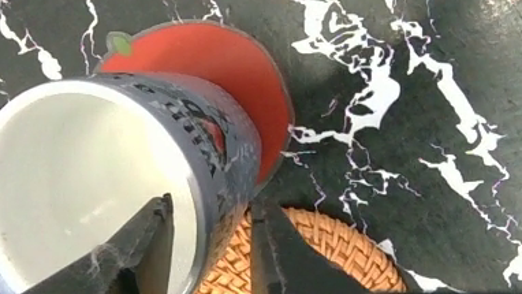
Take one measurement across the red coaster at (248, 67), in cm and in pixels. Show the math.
Physical size ≈ 6.9 cm
Opposite edges: (146, 31), (287, 135)
Apparent size = √((287 − 146)² + (135 − 31)²) = 175 px
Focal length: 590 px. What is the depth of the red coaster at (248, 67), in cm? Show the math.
Depth = focal length × physical size / apparent size = 590 × 6.9 / 175 = 23.3 cm
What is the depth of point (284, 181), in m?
0.230
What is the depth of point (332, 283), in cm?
9.0
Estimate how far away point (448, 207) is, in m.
0.213
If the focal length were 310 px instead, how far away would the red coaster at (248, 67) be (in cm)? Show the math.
Depth = focal length × physical size / apparent size = 310 × 6.9 / 175 = 12.2 cm
